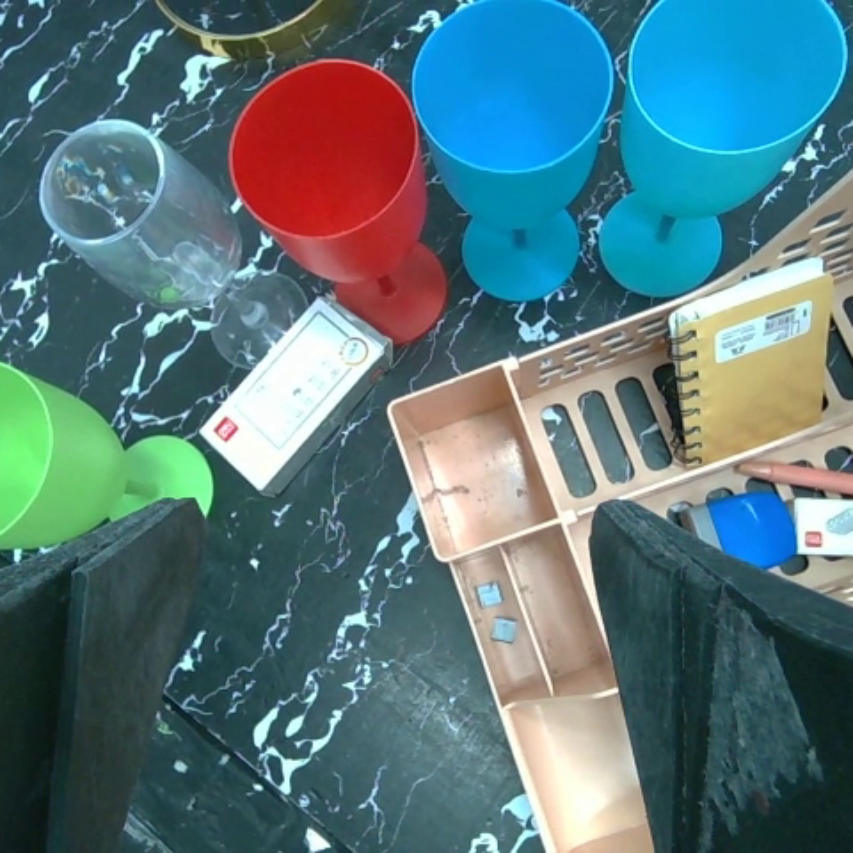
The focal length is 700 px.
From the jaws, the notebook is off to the right as seen in the photo.
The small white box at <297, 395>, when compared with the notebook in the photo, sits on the left.
